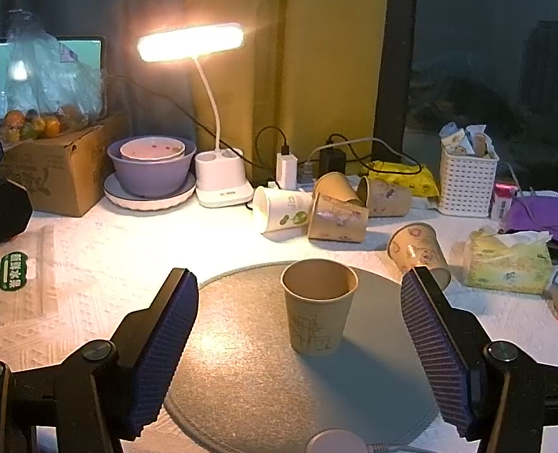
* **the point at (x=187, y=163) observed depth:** 68 centimetres.
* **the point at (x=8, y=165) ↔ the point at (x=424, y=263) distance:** 68 centimetres.
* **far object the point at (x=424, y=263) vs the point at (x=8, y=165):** The point at (x=8, y=165).
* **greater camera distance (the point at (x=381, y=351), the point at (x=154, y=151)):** The point at (x=154, y=151).
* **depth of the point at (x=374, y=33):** 60 centimetres.
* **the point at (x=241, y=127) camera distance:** 71 centimetres.
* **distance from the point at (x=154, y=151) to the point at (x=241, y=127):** 17 centimetres.
